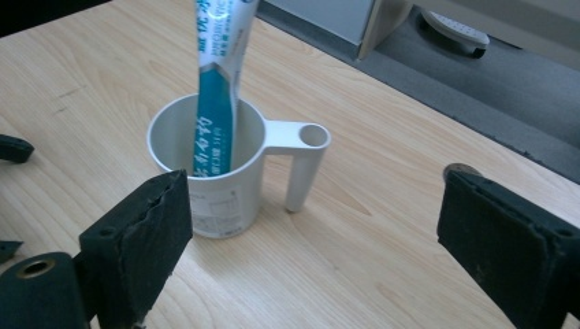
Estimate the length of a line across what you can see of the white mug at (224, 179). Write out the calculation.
Real size ≈ 10.9 cm
Edges: (206, 236), (249, 104)
Apparent size = √((249 − 206)² + (236 − 104)²) = 139 px
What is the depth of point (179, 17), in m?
0.449
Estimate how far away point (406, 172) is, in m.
0.315
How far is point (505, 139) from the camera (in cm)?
123.3
